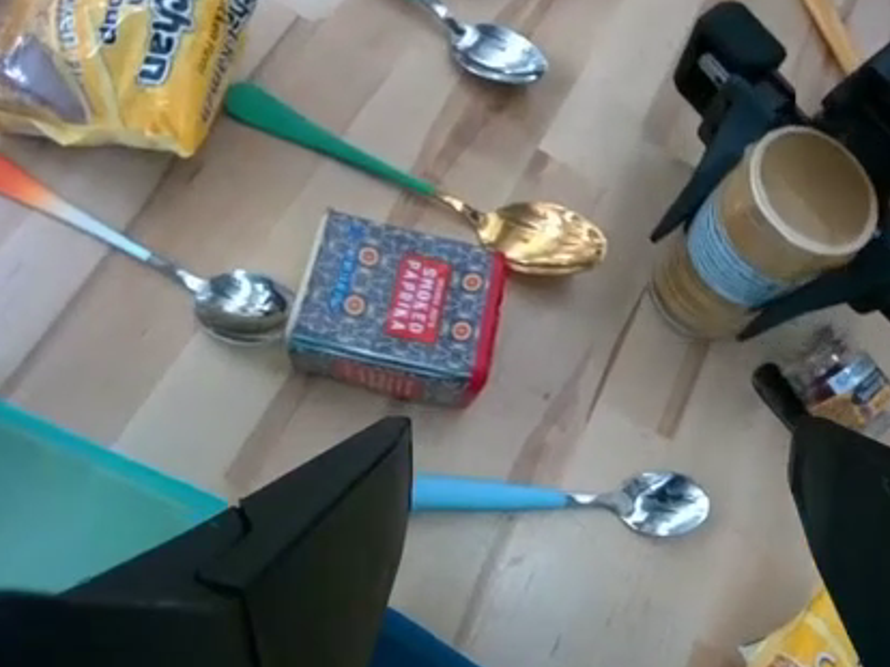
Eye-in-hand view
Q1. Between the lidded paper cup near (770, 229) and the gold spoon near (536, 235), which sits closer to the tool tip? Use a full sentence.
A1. Between the lidded paper cup near (770, 229) and the gold spoon near (536, 235), the closer to the fingers is the lidded paper cup.

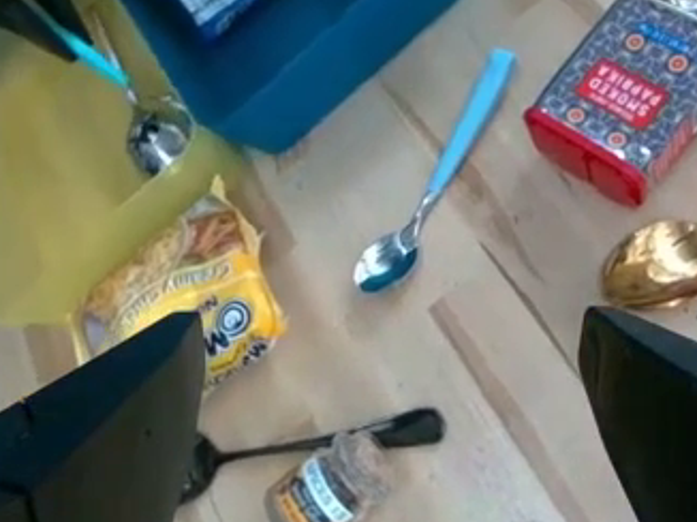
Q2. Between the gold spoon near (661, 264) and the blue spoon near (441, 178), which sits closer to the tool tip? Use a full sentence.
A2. Between the gold spoon near (661, 264) and the blue spoon near (441, 178), the closer to the fingers is the gold spoon.

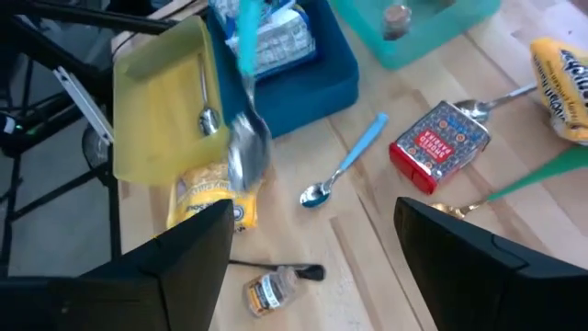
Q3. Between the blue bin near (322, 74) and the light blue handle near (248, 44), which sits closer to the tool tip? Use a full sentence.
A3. Between the blue bin near (322, 74) and the light blue handle near (248, 44), the closer to the fingers is the light blue handle.

